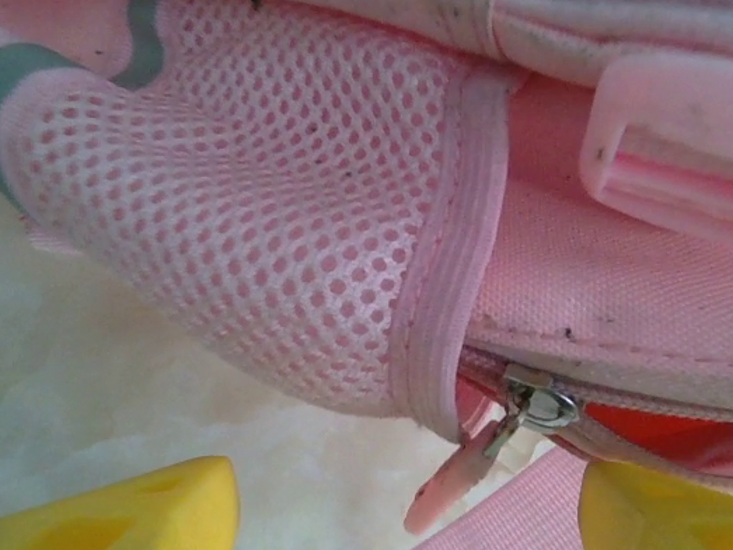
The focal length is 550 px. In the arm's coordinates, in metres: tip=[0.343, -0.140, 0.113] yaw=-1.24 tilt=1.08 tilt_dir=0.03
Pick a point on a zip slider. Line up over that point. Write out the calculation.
Zip slider: pixel (536, 404)
Where the gripper would land: (261, 541)
Gap right in the picture ≈ 0.021 m
Gap up in the picture ≈ 0.015 m
Picture right, in the arm's axes = (cos(yaw), sin(yaw)) = (cos(-1.24), sin(-1.24)) = (0.325, -0.946)
Picture up, in the arm's axes = (-sin(yaw), cos(yaw)) = (0.946, 0.325)
Move = gap right × picture right + gap up × picture up = 0.021 × (0.325, -0.946) + 0.015 × (0.946, 0.325) = (0.021, -0.015) m
Target = tip + move = (0.343, -0.140) + (0.021, -0.015) = (0.364, -0.155) m
Length of the move = √(0.021² + (-0.015)²) = 0.026 m
Already lined up (within 0.02 m)? 0.026 ≥ 0.02, so no
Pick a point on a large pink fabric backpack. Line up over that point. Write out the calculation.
Large pink fabric backpack: pixel (480, 191)
Where the gripper would land: (261, 541)
Gap right in the picture ≈ -0.003 m
Gap up in the picture ≈ 0.043 m
Picture right, in the arm's axes = (cos(yaw), sin(yaw)) = (cos(-1.24), sin(-1.24)) = (0.325, -0.946)
Picture up, in the arm's axes = (-sin(yaw), cos(yaw)) = (0.946, 0.325)
Move = gap right × picture right + gap up × picture up = -0.003 × (0.325, -0.946) + 0.043 × (0.946, 0.325) = (0.040, 0.017) m
Target = tip + move = (0.343, -0.140) + (0.040, 0.017) = (0.383, -0.123) m
Length of the move = √(0.040² + 0.017²) = 0.043 m
Already lined up (within 0.02 m)? 0.043 ≥ 0.02, so no
